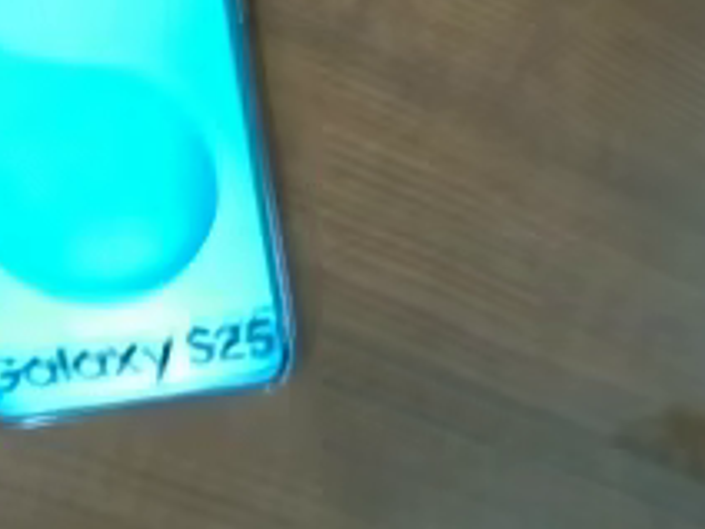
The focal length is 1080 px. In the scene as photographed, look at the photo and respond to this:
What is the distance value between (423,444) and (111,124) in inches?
4.13

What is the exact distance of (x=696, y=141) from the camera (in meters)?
0.232

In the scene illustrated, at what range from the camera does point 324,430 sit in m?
0.252

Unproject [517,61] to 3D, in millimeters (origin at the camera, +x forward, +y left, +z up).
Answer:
(222, -34, 42)

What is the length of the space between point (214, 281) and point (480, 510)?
0.091 m

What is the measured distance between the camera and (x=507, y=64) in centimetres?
22.2

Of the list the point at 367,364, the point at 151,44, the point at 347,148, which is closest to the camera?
the point at 151,44

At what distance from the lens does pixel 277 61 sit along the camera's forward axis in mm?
217

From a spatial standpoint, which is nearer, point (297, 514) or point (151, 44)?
point (151, 44)

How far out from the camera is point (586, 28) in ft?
0.723

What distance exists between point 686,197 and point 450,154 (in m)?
0.054

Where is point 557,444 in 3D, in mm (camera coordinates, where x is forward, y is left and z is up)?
(260, -48, -42)

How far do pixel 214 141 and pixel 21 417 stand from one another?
0.251 ft

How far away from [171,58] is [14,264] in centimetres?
5.5

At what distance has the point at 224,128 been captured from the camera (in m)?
0.213

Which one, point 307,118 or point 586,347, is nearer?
point 307,118

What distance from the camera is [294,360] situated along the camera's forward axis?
24.4 cm

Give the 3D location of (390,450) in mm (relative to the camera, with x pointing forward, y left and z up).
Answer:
(256, -9, -43)

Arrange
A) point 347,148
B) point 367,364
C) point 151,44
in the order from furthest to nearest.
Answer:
1. point 367,364
2. point 347,148
3. point 151,44

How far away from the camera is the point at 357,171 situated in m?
0.228

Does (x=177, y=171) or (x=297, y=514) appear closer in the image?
(x=177, y=171)

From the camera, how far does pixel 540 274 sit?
0.793 ft

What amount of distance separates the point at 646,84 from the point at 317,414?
0.103m
